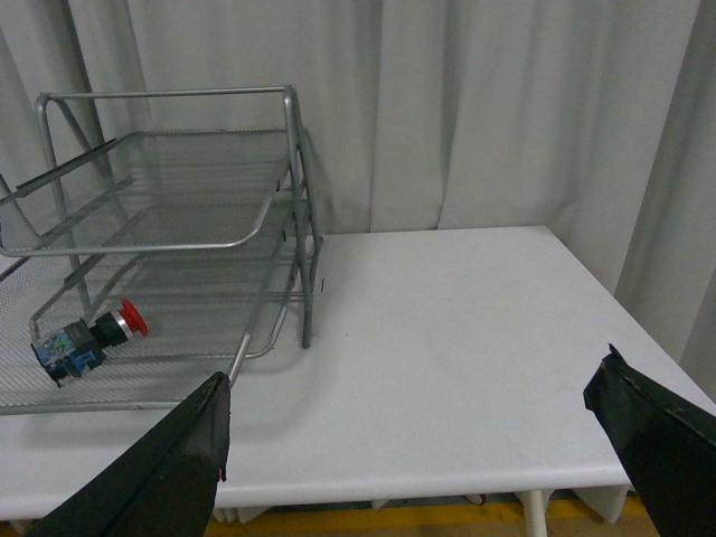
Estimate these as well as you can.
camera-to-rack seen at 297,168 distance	50.2cm
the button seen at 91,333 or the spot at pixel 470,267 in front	the button seen at 91,333
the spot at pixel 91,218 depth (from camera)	53.4cm
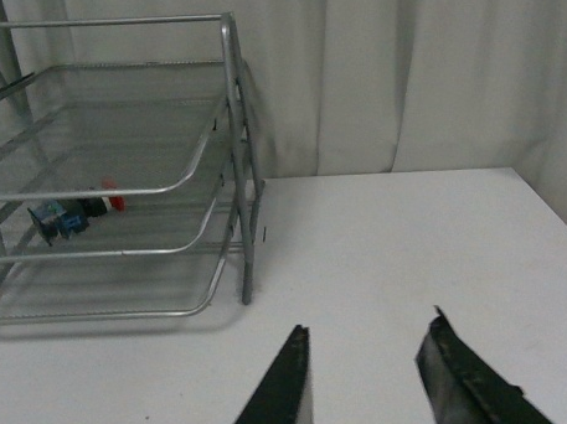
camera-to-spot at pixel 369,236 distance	62.5cm
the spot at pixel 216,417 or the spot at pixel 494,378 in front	the spot at pixel 494,378
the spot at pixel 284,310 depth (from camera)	51.3cm
